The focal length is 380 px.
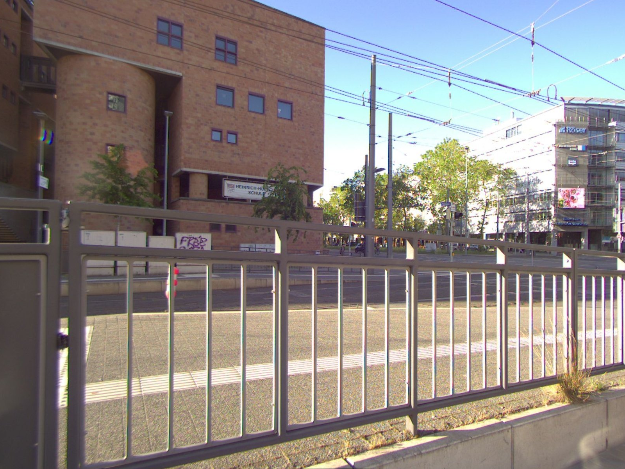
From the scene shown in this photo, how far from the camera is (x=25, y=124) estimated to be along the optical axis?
35479mm

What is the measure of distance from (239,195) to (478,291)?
23.3 m

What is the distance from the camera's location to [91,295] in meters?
9.38

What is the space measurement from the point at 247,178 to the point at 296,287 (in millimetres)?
21208

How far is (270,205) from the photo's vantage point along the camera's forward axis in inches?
1033

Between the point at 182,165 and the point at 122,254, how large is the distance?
56.7ft

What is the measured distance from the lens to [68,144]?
25992 mm

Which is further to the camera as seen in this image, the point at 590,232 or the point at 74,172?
the point at 590,232

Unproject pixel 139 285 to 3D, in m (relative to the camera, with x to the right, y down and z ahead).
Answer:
(-4.51, 1.30, 10.39)

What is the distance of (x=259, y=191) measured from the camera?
31867mm

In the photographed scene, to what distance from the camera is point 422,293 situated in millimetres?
10049

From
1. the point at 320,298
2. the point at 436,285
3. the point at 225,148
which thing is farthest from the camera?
the point at 225,148

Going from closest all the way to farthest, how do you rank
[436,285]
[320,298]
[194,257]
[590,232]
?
[320,298] < [436,285] < [194,257] < [590,232]

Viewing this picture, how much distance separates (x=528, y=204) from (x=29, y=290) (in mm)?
75761

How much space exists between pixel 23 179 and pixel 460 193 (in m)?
56.7

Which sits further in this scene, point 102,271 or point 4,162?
point 4,162

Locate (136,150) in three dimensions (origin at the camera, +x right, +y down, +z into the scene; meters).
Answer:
(-12.19, -5.62, 27.74)

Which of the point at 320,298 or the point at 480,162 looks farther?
the point at 480,162

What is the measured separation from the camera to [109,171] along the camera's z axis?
22149 mm

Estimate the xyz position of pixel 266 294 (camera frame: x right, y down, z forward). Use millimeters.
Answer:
(-1162, 1475, 9949)

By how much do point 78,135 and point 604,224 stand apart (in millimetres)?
76108

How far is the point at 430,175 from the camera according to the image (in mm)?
68997

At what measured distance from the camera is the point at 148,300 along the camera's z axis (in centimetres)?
863
